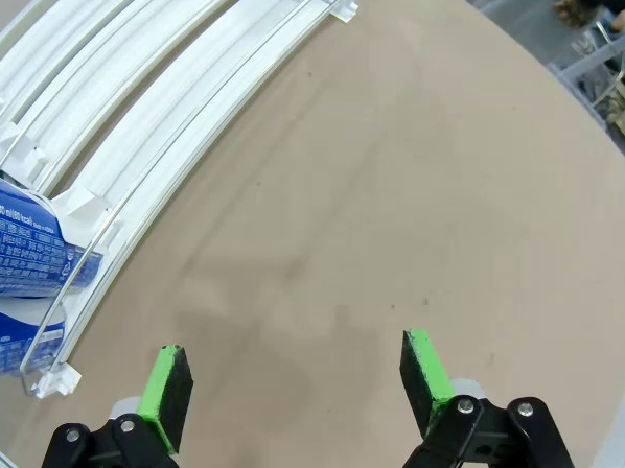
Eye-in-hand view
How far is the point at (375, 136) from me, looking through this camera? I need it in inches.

Seen from the camera, the point at (375, 136) lies at a depth of 11 inches.

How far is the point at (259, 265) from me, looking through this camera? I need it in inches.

Seen from the camera, the point at (259, 265) lies at a depth of 10 inches.

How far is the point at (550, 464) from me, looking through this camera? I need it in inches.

Seen from the camera, the point at (550, 464) lies at a depth of 3 inches.

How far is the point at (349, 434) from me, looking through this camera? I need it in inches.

Seen from the camera, the point at (349, 434) lies at a depth of 10 inches.

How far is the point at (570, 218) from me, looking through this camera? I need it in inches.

Seen from the camera, the point at (570, 218) lies at a depth of 12 inches.

